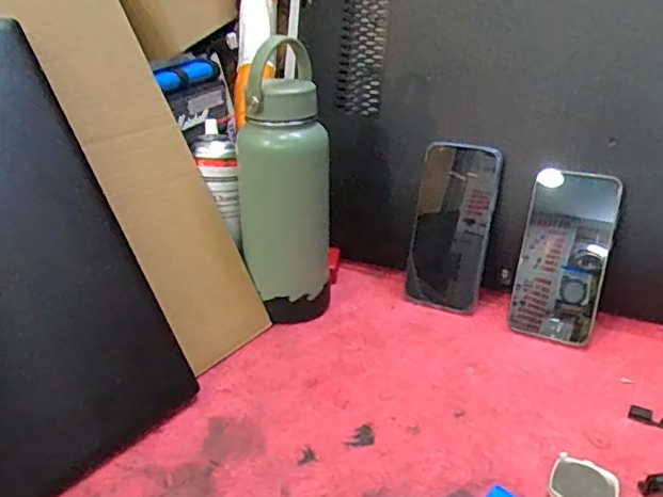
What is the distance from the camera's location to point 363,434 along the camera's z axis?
0.466 m

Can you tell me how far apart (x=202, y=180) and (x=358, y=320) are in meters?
0.209

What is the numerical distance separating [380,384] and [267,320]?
14.0cm

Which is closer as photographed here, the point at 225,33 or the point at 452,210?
the point at 452,210

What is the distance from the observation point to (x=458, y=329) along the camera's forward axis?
0.605 meters

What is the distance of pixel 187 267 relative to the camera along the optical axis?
55.8 centimetres

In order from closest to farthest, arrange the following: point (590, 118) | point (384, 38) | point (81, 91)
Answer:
1. point (81, 91)
2. point (590, 118)
3. point (384, 38)

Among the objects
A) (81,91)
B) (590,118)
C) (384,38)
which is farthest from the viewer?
(384,38)

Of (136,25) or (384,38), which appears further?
(384,38)

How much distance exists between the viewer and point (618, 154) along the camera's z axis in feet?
1.888

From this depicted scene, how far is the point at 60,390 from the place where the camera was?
0.549m

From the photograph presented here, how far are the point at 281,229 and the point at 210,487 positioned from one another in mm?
256

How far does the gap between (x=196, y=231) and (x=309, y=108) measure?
15.5 cm

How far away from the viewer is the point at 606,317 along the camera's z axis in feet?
2.008

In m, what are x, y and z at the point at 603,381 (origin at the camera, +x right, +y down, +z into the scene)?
(0.233, 0.114, 0.524)

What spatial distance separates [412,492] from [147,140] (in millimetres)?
371

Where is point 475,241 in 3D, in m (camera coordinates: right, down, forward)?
(0.147, -0.007, 0.627)

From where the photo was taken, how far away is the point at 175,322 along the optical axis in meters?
0.543

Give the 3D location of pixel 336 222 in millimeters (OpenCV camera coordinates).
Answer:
(6, -31, 725)

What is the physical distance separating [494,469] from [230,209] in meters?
0.339

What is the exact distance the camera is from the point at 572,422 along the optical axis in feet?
1.563

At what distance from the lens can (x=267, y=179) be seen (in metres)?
0.580

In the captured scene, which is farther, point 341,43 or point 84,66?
point 341,43
